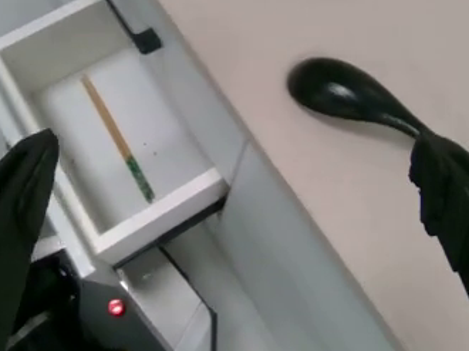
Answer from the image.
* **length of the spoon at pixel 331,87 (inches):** 3.0
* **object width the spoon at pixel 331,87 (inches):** 1.1
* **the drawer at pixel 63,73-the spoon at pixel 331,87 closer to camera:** spoon
